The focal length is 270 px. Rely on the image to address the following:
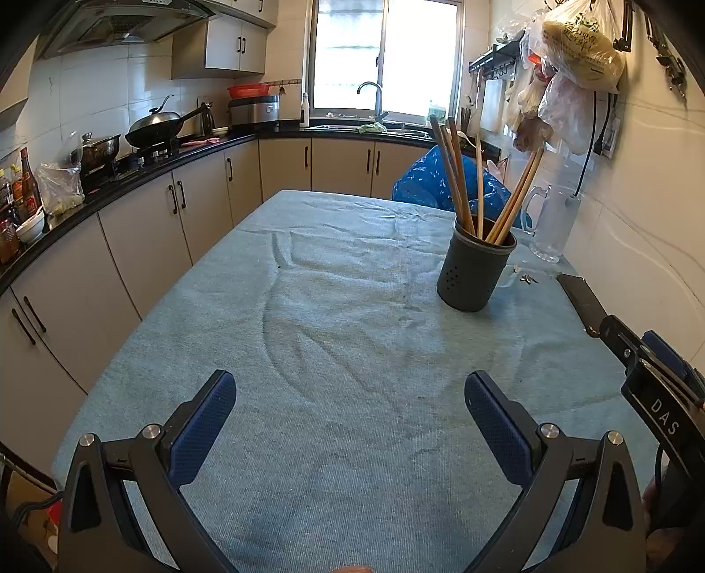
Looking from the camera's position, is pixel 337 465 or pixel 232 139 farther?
pixel 232 139

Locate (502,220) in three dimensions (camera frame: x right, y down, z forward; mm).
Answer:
(187, -91, 290)

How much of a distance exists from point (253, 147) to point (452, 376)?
164.4 centimetres

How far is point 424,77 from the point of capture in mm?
1474

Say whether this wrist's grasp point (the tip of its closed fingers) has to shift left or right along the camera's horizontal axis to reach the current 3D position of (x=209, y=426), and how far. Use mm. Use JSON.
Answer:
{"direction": "left", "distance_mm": 51}

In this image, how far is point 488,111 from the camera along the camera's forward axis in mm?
1249

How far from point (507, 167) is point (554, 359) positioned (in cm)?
122.4

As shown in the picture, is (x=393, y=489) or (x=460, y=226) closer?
(x=393, y=489)

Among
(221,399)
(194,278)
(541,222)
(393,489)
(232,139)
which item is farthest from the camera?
(232,139)

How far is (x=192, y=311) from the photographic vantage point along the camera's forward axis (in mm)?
282

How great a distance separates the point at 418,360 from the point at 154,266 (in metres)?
1.060

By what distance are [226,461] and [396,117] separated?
2.172 meters

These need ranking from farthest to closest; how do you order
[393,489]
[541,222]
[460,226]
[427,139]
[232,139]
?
[427,139]
[232,139]
[541,222]
[460,226]
[393,489]

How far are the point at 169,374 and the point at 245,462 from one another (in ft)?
0.387

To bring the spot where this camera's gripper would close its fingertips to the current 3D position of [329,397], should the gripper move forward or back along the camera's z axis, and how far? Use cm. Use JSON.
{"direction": "forward", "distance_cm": 9.1}

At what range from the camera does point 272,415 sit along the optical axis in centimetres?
20.1

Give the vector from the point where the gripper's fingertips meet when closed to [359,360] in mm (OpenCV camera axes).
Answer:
(9, 29, 124)

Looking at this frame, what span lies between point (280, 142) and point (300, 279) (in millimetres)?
1425

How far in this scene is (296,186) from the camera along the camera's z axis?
1.573 metres

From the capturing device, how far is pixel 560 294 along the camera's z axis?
14.55 inches

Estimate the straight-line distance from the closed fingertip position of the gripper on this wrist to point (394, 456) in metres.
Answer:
0.110

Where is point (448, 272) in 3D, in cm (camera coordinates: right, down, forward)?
(11.9, -2.6, 31.5)

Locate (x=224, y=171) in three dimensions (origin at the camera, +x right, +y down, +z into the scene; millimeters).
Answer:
(-654, -636, 1194)

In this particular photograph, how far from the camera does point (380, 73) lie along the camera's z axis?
1.507m

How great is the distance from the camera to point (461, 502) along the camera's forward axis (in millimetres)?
147

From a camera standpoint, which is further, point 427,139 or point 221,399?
point 427,139

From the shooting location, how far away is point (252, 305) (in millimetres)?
301
